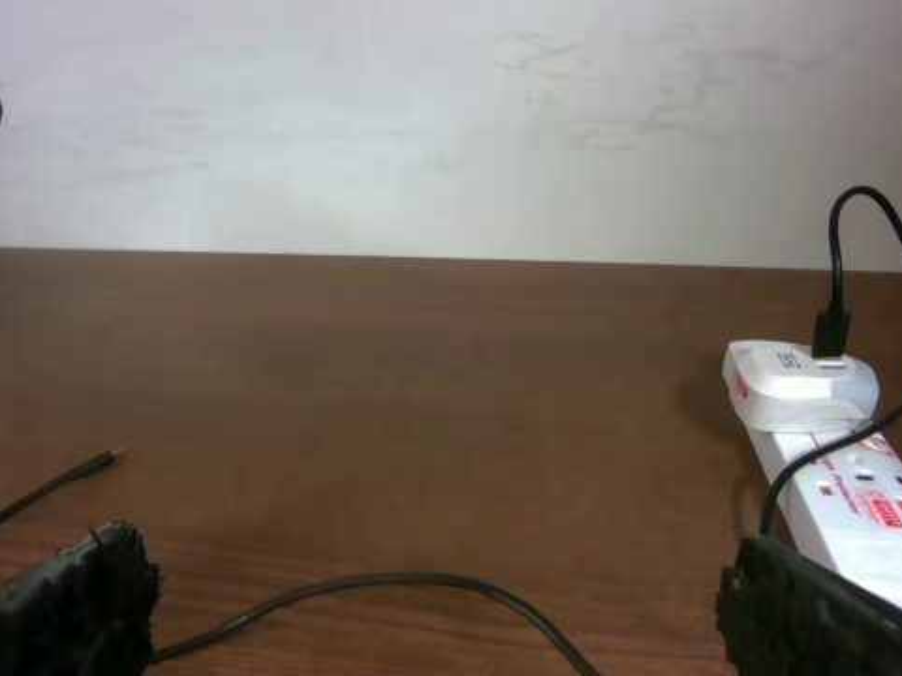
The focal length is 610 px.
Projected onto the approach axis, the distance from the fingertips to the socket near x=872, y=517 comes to 15.1 cm.
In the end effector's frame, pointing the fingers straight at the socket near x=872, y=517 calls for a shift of 19.9 cm to the right and 12.3 cm down.
